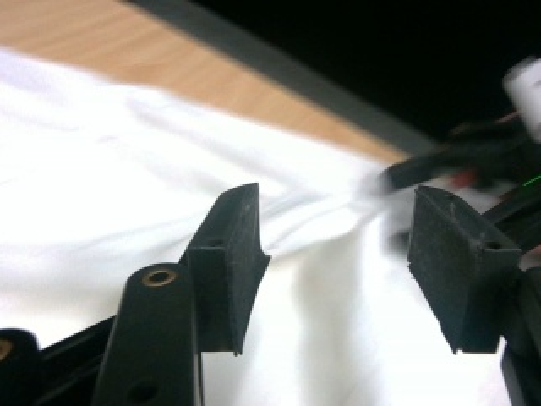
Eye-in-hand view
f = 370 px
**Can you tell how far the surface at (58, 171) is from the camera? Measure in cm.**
25.3 cm

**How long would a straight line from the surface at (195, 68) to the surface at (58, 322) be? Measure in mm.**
251 mm

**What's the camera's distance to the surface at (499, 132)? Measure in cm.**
24.9 cm

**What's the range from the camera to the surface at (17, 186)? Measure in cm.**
23.9 cm

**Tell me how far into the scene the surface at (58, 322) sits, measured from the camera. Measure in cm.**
19.7 cm

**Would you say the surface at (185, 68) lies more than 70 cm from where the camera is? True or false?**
False

